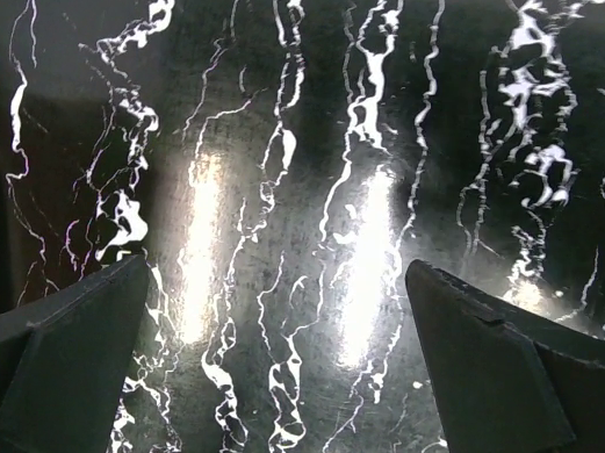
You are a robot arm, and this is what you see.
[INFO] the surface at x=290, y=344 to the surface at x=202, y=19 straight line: 9.7 inches
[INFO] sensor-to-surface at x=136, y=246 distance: 13.3 inches
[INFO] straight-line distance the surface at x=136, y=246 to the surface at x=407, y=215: 8.0 inches
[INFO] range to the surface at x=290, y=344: 14.0 inches
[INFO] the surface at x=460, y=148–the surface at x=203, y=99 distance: 7.2 inches
